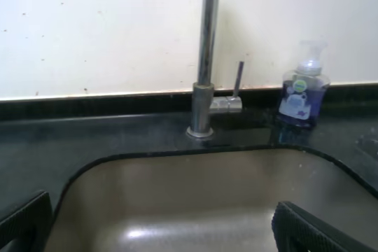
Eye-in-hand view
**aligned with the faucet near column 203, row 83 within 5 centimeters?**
No

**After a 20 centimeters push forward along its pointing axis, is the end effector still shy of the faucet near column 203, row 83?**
Yes

